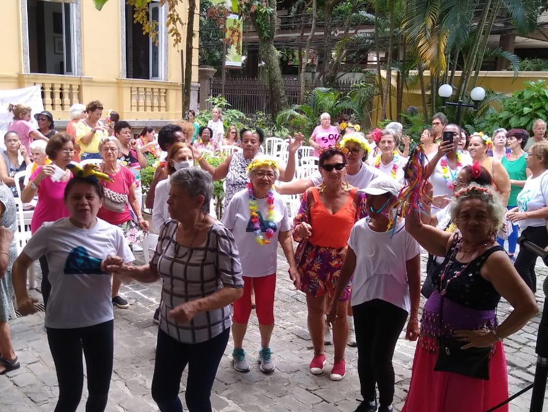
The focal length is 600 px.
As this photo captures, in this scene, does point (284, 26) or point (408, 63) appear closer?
point (408, 63)

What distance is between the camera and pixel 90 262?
3376mm

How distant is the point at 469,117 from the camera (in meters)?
15.3

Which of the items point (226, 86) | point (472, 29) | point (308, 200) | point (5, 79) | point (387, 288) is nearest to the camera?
point (387, 288)

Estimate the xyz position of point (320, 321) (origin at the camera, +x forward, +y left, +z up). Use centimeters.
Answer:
(501, -39, -97)

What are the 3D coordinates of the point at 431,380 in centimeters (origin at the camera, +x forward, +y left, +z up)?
(348, -92, -101)

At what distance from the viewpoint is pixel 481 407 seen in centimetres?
329

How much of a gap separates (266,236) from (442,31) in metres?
10.7

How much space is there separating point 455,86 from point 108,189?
44.8ft

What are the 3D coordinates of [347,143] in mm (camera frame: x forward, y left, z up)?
(5809, -705, 598)

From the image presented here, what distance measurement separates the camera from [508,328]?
125 inches

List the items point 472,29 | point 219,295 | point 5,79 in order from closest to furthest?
point 219,295
point 5,79
point 472,29

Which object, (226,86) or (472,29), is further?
(226,86)

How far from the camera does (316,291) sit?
16.1 feet

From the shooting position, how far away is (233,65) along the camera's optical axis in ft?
82.6

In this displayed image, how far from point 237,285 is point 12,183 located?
13.3ft

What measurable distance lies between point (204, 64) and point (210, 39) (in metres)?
1.46

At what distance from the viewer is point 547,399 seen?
4760 mm

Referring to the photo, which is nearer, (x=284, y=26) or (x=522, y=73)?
(x=522, y=73)

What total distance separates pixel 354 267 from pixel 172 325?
150 centimetres

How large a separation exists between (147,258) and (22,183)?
1.78 meters

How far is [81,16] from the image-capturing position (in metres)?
14.6

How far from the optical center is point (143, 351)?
17.3 feet
